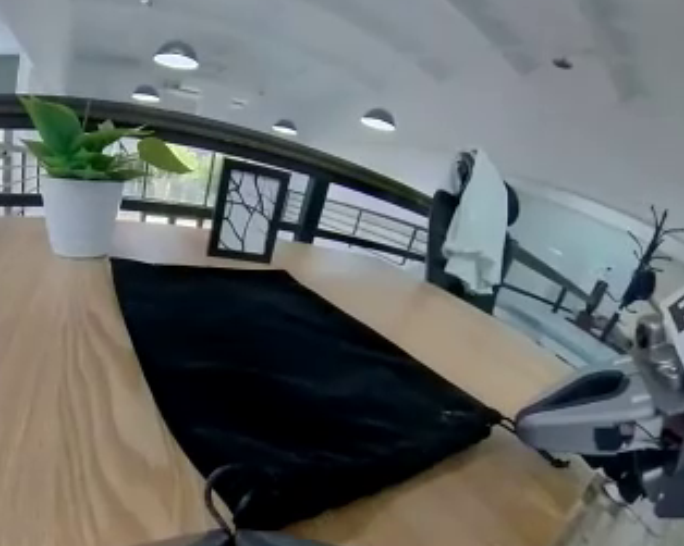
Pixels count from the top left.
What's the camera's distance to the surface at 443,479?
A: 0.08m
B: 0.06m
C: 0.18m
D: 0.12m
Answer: C
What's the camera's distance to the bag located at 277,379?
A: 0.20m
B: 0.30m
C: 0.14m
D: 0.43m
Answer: A
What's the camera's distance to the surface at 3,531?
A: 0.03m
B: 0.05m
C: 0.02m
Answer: B
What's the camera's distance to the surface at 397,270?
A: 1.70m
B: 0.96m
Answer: B
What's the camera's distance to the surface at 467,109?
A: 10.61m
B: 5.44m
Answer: B
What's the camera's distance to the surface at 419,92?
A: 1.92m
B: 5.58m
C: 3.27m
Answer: B
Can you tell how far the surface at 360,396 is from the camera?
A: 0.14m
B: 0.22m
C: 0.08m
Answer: B
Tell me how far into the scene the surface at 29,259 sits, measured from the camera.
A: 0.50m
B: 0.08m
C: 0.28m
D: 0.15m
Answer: C
